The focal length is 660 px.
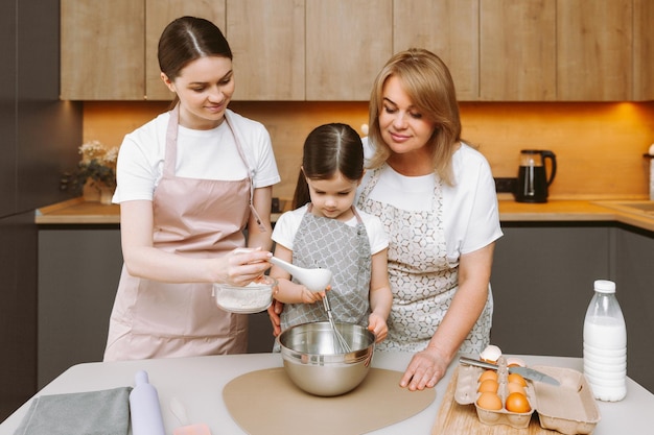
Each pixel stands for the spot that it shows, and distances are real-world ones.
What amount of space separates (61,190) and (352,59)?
1495mm

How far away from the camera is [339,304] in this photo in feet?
5.06

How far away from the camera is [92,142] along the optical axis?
3.29 metres

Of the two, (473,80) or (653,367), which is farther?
(473,80)

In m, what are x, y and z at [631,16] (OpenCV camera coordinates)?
(1.43, -0.95, 3.10)

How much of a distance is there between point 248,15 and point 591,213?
1.78m

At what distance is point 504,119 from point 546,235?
31.1 inches

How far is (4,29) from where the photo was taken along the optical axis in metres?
2.55

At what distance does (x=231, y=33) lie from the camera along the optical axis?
10.0 ft

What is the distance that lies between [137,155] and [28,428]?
0.71 m

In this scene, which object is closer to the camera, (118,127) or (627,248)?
(627,248)

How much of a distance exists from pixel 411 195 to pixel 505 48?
1.73m

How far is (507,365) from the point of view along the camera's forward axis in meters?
1.20

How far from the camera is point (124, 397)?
1.09 meters

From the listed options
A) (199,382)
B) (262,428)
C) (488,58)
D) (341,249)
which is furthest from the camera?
(488,58)

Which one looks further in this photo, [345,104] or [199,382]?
[345,104]

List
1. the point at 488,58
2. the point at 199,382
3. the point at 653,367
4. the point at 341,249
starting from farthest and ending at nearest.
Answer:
the point at 488,58, the point at 653,367, the point at 341,249, the point at 199,382

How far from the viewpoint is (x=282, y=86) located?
3.09 meters

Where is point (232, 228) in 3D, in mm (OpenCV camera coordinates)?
(-236, 29, 1652)

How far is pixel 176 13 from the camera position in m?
3.04

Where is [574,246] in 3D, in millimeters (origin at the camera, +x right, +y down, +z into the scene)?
(1085, 128, 2902)

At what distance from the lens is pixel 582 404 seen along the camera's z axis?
42.4 inches

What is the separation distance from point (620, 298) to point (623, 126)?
3.40 feet
